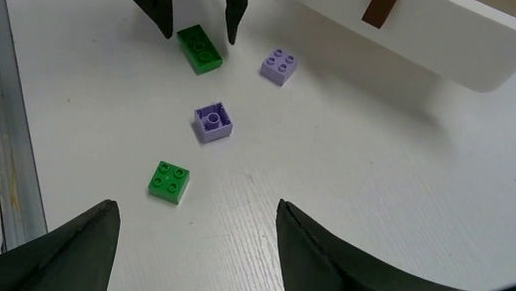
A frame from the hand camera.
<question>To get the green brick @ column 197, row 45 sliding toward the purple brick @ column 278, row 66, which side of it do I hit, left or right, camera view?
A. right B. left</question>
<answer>B</answer>
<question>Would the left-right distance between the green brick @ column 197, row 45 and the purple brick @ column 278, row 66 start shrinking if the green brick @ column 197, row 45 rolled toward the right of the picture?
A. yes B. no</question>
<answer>A</answer>
